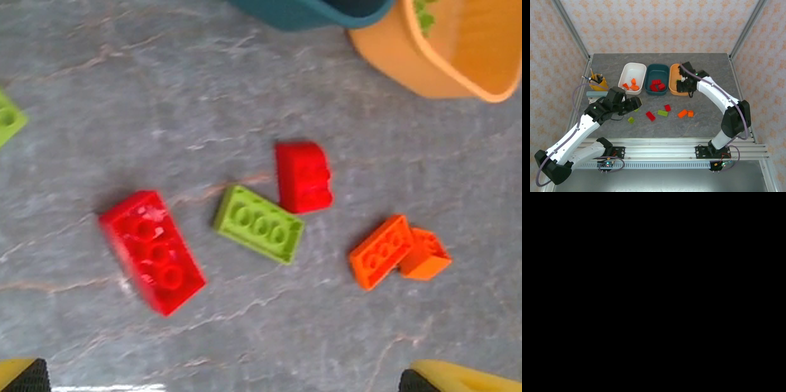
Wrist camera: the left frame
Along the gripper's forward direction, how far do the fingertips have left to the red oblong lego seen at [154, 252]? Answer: 16.2 cm
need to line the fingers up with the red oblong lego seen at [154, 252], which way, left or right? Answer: Left
